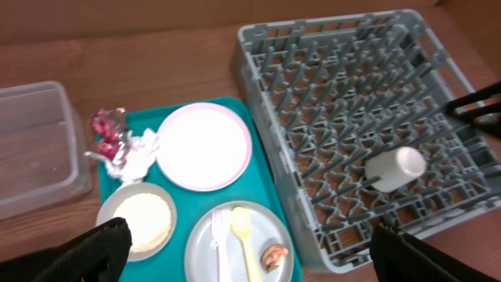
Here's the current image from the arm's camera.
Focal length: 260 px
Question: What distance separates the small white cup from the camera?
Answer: 17.4 in

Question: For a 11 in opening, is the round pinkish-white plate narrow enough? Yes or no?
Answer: yes

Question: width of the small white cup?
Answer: 3.2 in

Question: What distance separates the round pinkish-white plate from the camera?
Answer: 20.0 in

